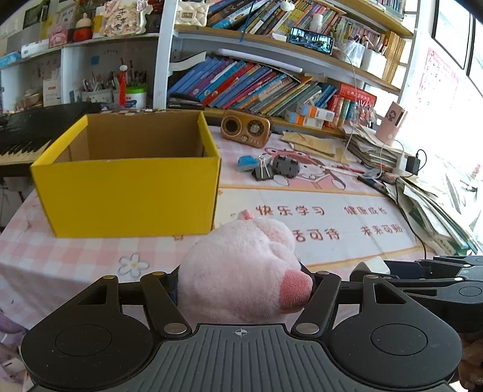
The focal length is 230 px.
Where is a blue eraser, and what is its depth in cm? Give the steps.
Pixel: (247, 162)
Edges: (237, 163), (259, 163)
Apparent size = 259 - 237 = 22 px
True size ≈ 4.6 cm
Depth = focal length * true size / apparent size = 230 * 4.6 / 22 = 48.1 cm
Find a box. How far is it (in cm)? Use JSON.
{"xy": [139, 175], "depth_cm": 22.7}
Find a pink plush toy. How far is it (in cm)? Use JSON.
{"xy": [242, 274], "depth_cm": 9.8}
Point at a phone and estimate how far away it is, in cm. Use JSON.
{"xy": [301, 37], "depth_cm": 58.6}
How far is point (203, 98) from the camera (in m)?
0.724
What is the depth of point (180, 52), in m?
0.750
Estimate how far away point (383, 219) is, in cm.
44.2
